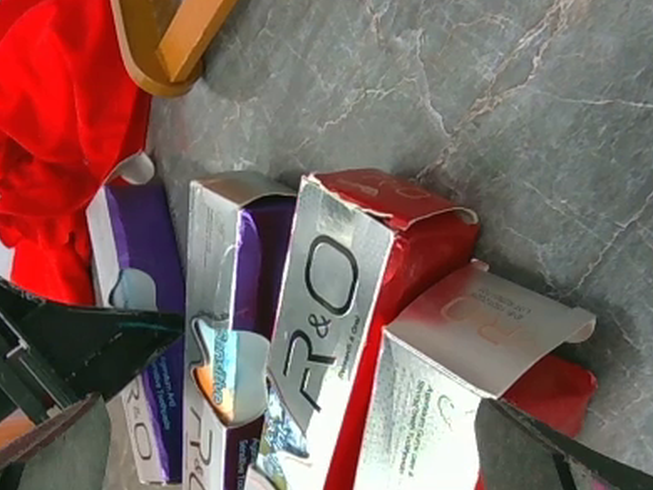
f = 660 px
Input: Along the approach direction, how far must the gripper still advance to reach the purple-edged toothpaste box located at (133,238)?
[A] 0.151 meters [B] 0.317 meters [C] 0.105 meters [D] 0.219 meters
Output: [D]
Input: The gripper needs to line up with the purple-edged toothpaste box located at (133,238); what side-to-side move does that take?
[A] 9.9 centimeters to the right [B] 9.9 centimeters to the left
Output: [B]
